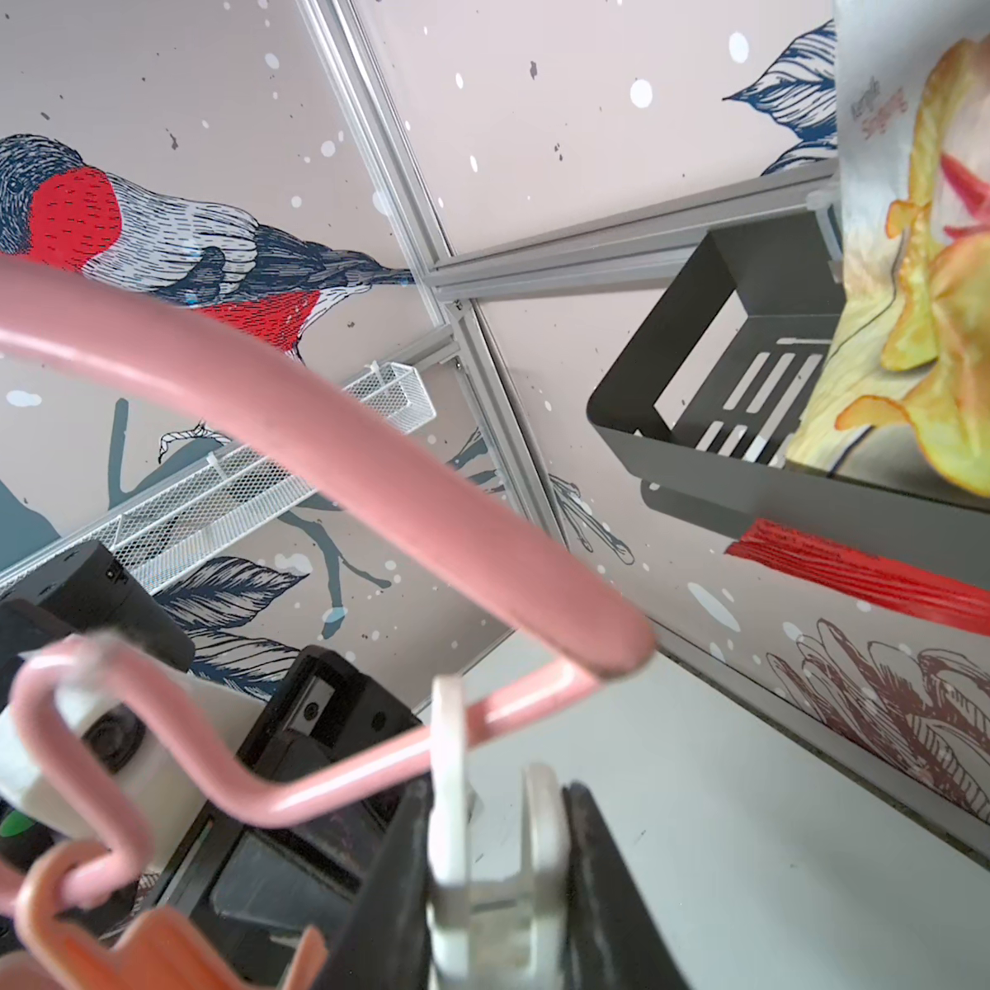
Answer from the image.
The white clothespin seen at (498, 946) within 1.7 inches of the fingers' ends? Yes.
